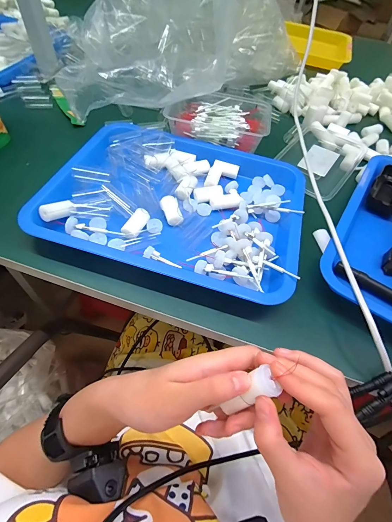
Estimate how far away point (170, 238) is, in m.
0.37
